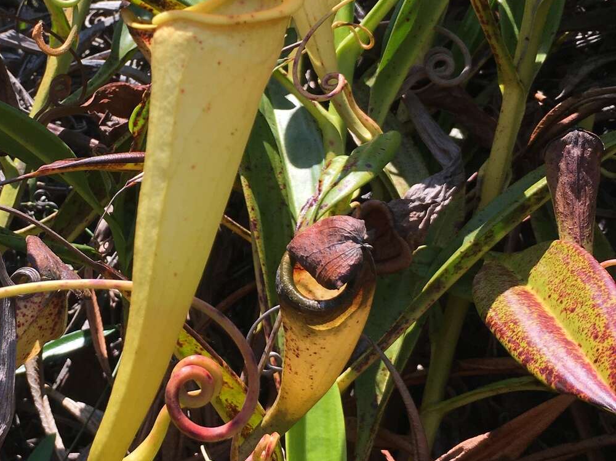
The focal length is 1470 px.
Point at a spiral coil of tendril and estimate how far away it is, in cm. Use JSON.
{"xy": [210, 385], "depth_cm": 40.1}
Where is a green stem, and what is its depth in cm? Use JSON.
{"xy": [525, 38], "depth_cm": 51.1}
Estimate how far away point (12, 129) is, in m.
0.53
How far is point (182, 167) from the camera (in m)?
0.37
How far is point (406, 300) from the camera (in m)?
0.49
